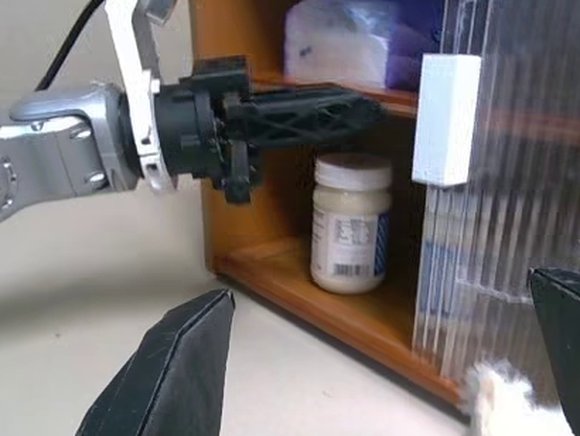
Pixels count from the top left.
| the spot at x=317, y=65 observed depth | 0.374 m |
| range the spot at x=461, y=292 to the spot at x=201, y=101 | 0.164 m |
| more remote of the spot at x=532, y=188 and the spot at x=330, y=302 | the spot at x=330, y=302 |
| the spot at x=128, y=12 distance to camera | 0.268 m |
